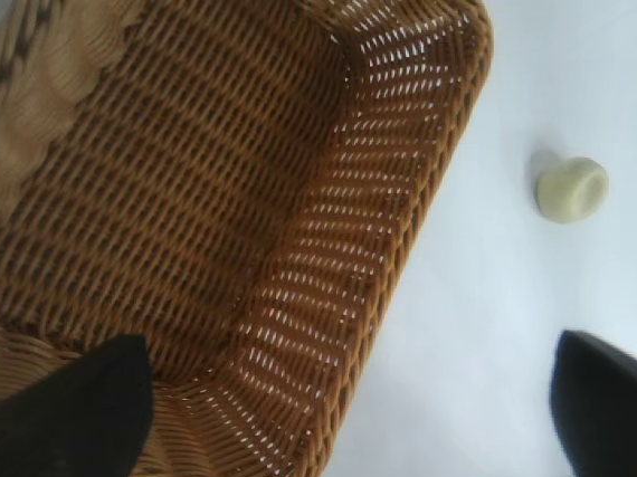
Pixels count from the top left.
Q1. I'm curious how wide the pastry at [572, 188] is. Give it in centimeters. No need to be exact. Don't use digits.
A1. Six centimetres.

Q2. what's the real distance the pastry at [572, 188] to the basket at [252, 223]
Give it in centimeters. No need to be exact. Don't use digits.
A2. Twenty-eight centimetres.

